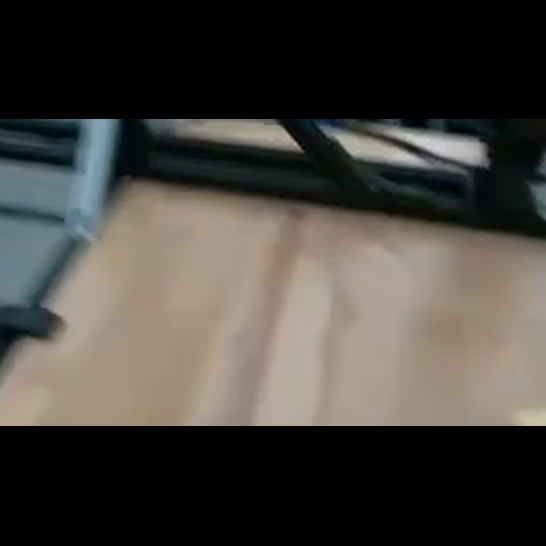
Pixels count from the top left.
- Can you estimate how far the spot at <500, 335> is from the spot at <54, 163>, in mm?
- 460 mm
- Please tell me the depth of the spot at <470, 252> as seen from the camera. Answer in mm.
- 624 mm
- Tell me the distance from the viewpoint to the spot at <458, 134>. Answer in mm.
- 2233 mm
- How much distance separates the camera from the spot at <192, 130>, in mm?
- 748 mm
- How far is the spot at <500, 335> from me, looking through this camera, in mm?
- 537 mm
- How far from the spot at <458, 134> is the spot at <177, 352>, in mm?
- 1918 mm
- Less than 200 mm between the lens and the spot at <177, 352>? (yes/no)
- No
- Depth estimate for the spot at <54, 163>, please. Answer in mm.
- 689 mm
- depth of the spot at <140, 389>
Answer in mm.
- 460 mm
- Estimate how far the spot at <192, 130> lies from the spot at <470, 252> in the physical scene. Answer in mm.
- 323 mm
